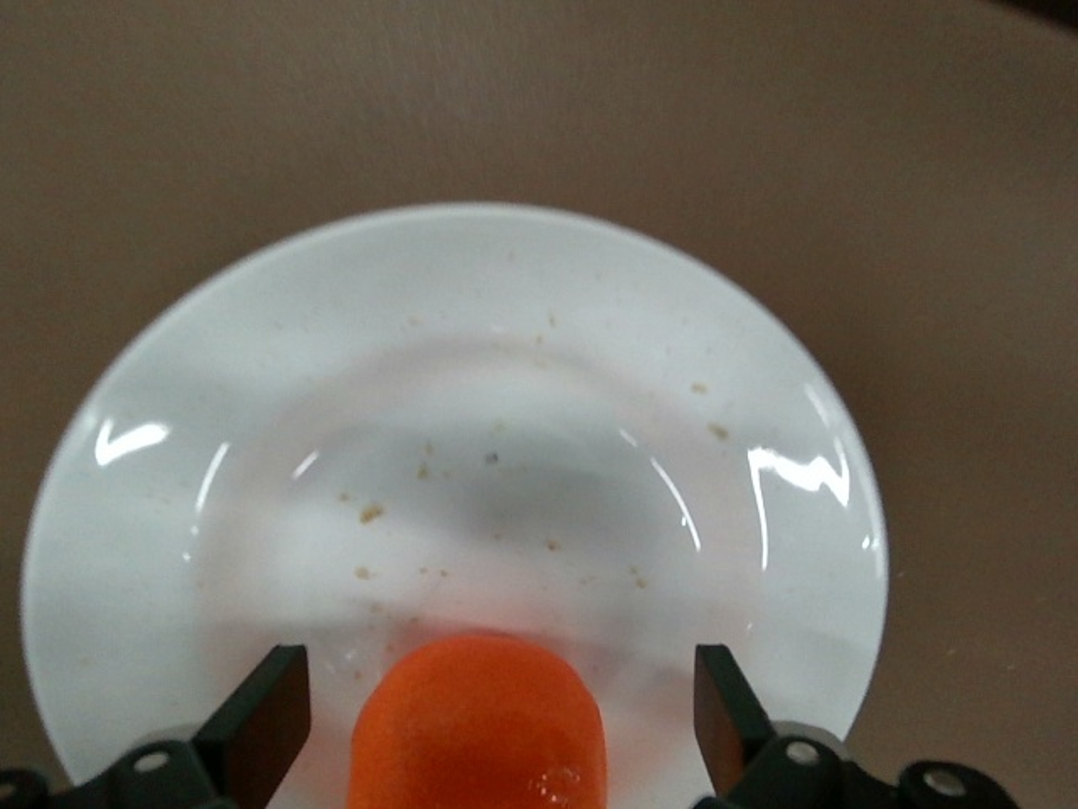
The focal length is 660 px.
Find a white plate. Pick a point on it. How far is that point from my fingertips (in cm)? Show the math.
Where the fingertips would meet: at (503, 658), depth ≈ 16.4 cm
White plate: at (428, 422), depth ≈ 18.5 cm
Forward = object depth − fingertip depth = 18.5 − 16.4 = 2.1 cm
Right of the fingertips ≈ -2.2 cm
Down from the fingertips ≈ -5.9 cm
Distance = √(forward² + right² + down²) = √(2.1² + (-2.2)² + (-5.9)²) = 6.6 cm
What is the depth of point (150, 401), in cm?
15.4
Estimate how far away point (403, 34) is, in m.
0.165
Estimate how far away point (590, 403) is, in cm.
18.7
